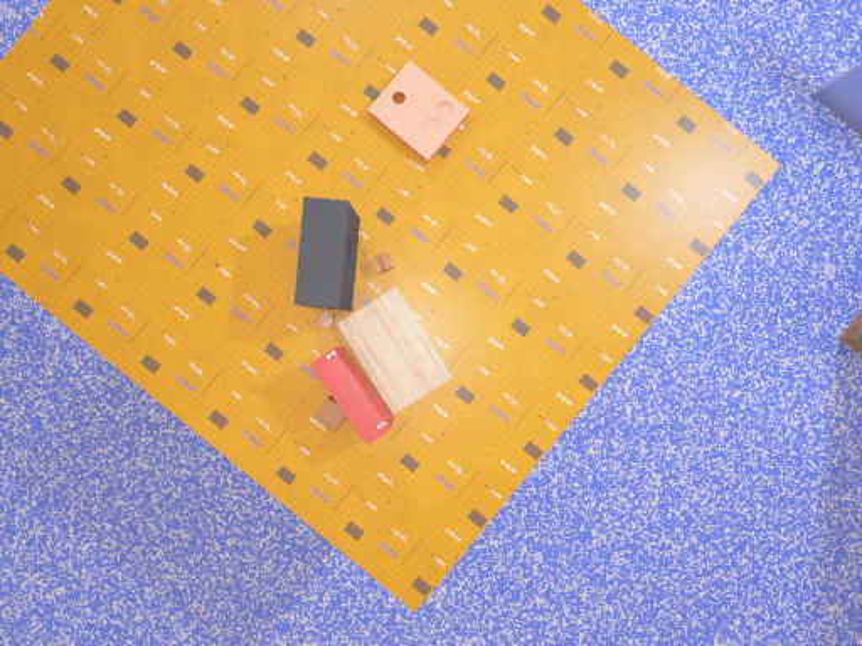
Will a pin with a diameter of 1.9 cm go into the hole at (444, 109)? yes
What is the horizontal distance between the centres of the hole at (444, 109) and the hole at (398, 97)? 9.3 cm
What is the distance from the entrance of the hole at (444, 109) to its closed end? 0.5 cm
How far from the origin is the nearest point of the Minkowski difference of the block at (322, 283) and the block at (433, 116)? 17.1 cm
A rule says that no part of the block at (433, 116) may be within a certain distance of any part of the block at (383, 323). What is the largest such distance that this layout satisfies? 25.5 cm
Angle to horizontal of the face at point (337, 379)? 0°
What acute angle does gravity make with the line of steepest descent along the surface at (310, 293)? 90°
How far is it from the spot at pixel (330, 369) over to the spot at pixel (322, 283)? 15.5 cm
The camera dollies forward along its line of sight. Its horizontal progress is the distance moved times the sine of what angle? 0°
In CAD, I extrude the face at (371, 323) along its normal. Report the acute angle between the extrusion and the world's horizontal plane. 90°
